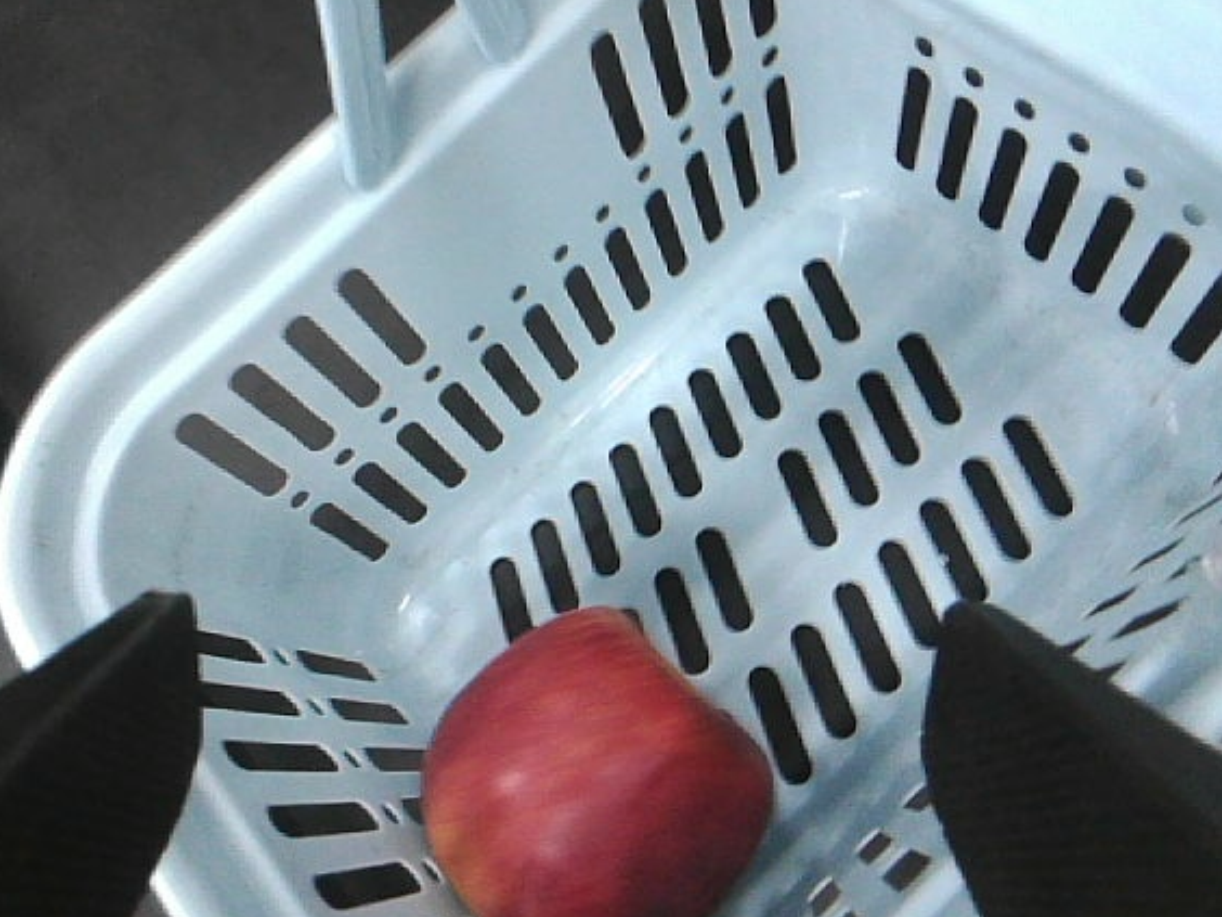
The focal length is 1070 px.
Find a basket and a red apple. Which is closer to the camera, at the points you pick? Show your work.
Basket: at (802, 306), depth ≈ 35.6 cm
Red apple: at (601, 801), depth ≈ 23.9 cm
Compare the depths: 23.9 < 35.6
Closer to the camera: red apple
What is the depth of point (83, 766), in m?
0.085
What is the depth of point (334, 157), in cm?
23.3
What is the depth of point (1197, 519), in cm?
27.8
